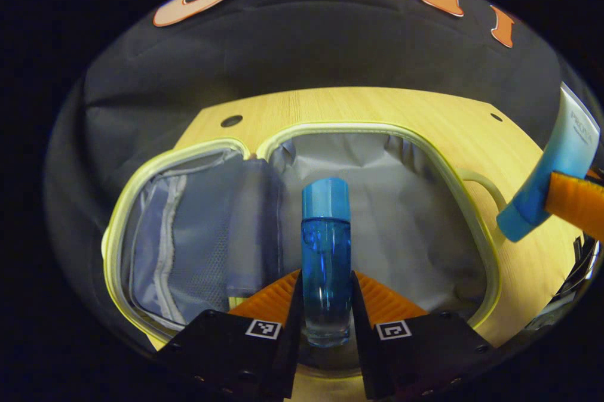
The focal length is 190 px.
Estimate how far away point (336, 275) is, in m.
0.125
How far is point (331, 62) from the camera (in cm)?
37.9
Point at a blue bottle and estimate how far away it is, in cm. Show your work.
Position in the image: (325, 228)
Endpoints: (301, 263), (350, 261)
Apparent size = √((350 − 301)² + (263 − 261)²) = 49 px
Actual size ≈ 3.6 cm
Depth = focal length × actual size / apparent size = 190 × 3.6 / 49 = 14.0 cm
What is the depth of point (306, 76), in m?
0.416
